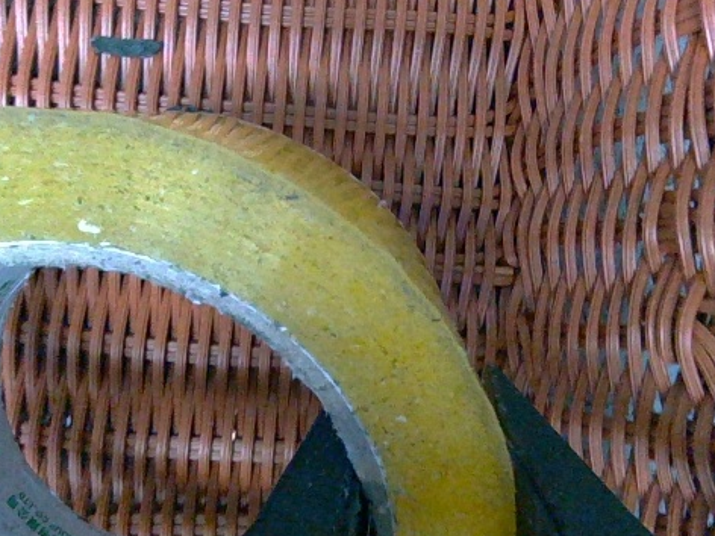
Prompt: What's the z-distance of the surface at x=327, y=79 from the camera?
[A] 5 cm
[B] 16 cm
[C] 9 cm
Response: [B] 16 cm

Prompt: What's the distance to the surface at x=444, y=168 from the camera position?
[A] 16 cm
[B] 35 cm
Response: [A] 16 cm

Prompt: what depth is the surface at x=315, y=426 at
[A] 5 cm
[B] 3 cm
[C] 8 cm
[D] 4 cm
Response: [C] 8 cm

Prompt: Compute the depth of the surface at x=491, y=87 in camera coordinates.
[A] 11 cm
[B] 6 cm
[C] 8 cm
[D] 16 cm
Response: [D] 16 cm

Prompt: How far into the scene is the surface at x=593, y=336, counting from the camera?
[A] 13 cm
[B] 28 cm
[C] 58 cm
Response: [A] 13 cm

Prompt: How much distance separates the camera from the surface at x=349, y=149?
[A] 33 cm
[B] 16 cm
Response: [B] 16 cm

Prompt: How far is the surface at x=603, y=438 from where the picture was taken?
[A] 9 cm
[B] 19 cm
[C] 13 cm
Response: [C] 13 cm

